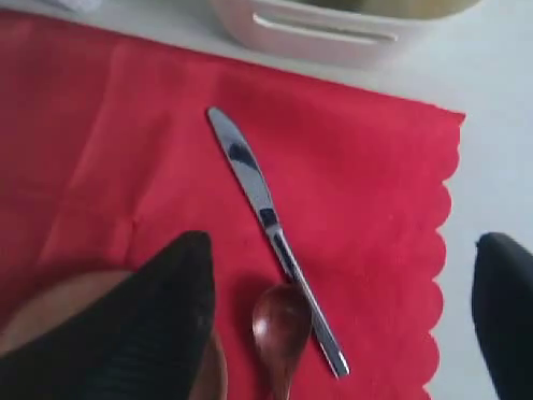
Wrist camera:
> Where does the red cloth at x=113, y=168 sit laterally compared with the fingertips? Answer in a sentence.
Relative to the jaws, the side-to-side position of the red cloth is 15.5 cm left.
> Which way, and how far, should the hand shift sideways to be centered on the metal knife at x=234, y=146? Answer in a sentence.
Measured sideways from the fingers, the position of the metal knife is 7.4 cm left.
> Tell me the along-axis distance from the gripper's tips to the metal knife. Answer in a sentence.
Along where the gripper points, the separation between its tips and the metal knife is 24.5 cm.
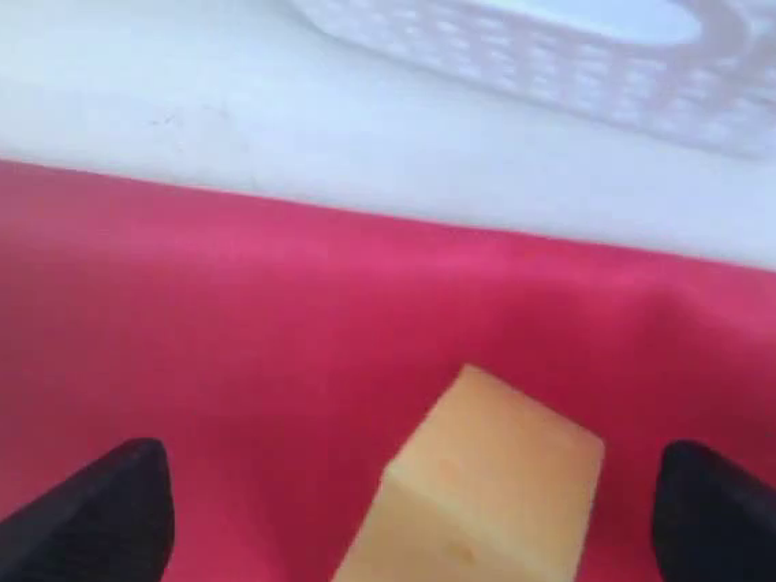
> Where does the red cloth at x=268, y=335 sit laterally compared with the fingertips? Answer in a sentence.
Relative to the jaws, the side-to-side position of the red cloth is 3.3 cm left.
> Tell me the along-axis distance from the gripper's tips to the red cloth. Answer in a sentence.
Along where the gripper points, the separation between its tips and the red cloth is 3.7 cm.
